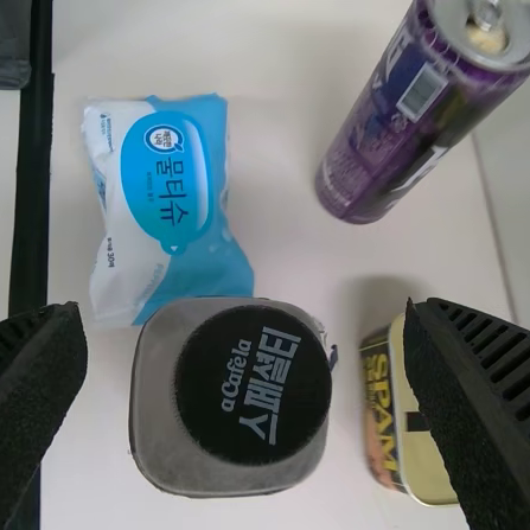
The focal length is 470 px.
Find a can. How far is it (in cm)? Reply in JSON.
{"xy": [458, 56], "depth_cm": 17.9}
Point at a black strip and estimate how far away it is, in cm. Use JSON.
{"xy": [29, 283], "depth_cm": 26.4}
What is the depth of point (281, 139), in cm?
32.5
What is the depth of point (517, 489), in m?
0.063
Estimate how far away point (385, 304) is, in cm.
30.9
